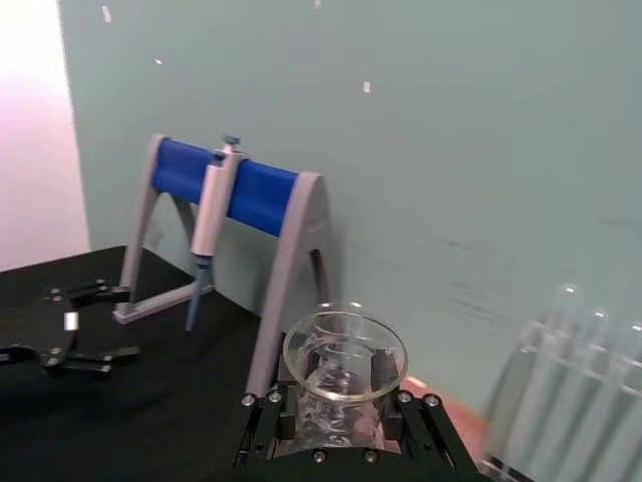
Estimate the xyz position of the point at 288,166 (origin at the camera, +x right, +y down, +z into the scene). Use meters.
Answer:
(-0.040, -0.100, 0.526)

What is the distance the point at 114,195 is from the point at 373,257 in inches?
27.06

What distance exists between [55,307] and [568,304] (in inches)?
18.50

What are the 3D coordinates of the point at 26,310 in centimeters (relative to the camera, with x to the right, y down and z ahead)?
(-26.9, 6.4, 36.1)

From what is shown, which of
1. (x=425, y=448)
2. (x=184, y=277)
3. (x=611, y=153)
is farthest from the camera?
(x=184, y=277)

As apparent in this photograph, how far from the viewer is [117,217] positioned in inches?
35.71

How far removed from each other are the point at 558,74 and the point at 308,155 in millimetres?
278

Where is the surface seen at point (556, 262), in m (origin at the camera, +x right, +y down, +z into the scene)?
(0.209, 0.019, 0.345)

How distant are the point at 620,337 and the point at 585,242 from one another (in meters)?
0.083

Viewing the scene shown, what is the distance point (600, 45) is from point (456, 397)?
35.6 centimetres

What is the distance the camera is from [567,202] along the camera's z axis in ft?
1.078

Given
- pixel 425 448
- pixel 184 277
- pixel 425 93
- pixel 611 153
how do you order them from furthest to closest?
pixel 184 277 > pixel 425 93 > pixel 611 153 > pixel 425 448

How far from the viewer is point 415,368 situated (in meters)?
0.466

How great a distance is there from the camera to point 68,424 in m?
0.407

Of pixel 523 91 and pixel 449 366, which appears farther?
pixel 449 366

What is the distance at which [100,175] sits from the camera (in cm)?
91.6

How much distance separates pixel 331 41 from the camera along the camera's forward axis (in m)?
0.441

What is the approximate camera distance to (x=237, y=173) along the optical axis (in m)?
0.447

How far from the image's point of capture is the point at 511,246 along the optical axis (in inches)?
14.41

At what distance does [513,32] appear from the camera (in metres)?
0.327

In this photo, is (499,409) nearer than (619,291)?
No

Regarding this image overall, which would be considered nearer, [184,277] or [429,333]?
[429,333]

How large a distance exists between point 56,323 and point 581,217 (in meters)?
0.469
